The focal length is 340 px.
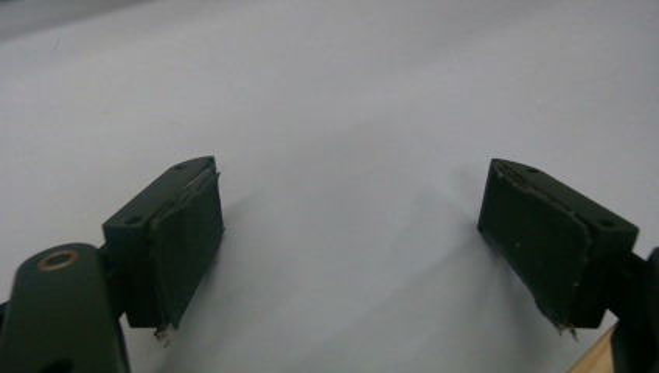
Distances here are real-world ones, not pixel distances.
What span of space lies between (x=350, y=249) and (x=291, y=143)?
0.04 m

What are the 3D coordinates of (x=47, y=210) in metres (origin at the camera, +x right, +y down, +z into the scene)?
(-0.089, 0.008, 0.106)

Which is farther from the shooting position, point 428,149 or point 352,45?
point 352,45

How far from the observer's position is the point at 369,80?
0.468 ft

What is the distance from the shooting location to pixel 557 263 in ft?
0.22

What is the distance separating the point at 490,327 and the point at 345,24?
14.5cm

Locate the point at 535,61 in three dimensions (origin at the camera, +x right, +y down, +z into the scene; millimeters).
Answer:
(93, -57, 152)

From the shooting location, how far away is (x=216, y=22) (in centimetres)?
16.5

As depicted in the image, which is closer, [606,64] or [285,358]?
[285,358]

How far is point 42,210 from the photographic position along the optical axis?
10.6cm

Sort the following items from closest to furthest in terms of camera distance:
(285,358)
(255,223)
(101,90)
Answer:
(285,358) < (255,223) < (101,90)

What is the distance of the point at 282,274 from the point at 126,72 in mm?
114

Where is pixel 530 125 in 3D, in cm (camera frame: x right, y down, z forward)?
(7.8, -2.4, 13.0)

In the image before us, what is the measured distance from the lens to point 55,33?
15.8 centimetres

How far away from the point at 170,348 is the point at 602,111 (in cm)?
17.4

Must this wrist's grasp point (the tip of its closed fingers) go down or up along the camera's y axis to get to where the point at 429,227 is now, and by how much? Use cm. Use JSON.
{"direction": "down", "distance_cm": 1.7}

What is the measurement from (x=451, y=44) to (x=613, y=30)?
0.09 m

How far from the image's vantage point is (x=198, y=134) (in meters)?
0.12

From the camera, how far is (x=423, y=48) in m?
0.16

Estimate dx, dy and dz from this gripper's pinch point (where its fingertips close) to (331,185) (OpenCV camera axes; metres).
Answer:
(-0.004, 0.004, 0.005)

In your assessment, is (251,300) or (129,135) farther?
(129,135)

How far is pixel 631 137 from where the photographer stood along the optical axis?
5.01 inches

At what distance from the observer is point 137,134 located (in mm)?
124

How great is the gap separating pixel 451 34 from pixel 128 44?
0.15 metres

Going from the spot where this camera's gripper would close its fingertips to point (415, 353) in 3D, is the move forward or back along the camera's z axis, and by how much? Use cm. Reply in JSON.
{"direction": "back", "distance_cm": 2.3}

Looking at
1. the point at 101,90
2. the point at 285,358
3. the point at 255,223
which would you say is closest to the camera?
the point at 285,358

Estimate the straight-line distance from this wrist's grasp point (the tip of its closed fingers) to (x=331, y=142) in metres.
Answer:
0.02
